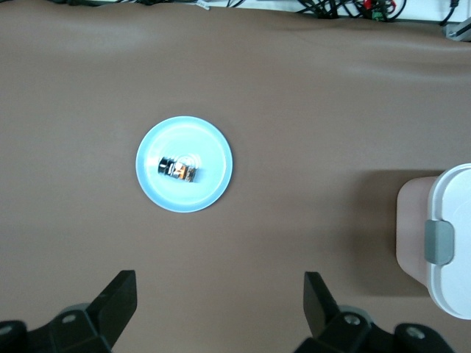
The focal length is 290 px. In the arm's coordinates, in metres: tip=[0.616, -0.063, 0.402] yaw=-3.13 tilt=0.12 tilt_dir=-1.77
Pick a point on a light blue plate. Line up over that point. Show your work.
Light blue plate: pixel (188, 140)
Going straight down, the gripper lands at: (228, 216)
Gap right in the image ~ -0.075 m
Gap up in the image ~ 0.152 m
Image right, in the arm's axes = (cos(yaw), sin(yaw)) = (cos(-3.13), sin(-3.13)) = (-1.000, -0.012)
Image up, in the arm's axes = (-sin(yaw), cos(yaw)) = (0.012, -1.000)
Move = gap right * image right + gap up * image up = -0.075 * (-1.000, -0.012) + 0.152 * (0.012, -1.000) = (0.077, -0.151) m
Target = tip + move = (0.616, -0.063) + (0.077, -0.151) = (0.693, -0.214) m
Length of the move = sqrt(0.077**2 + (-0.151)**2) = 0.169 m
Already lined up (within 0.02 m)? 0.169 >= 0.02, so no
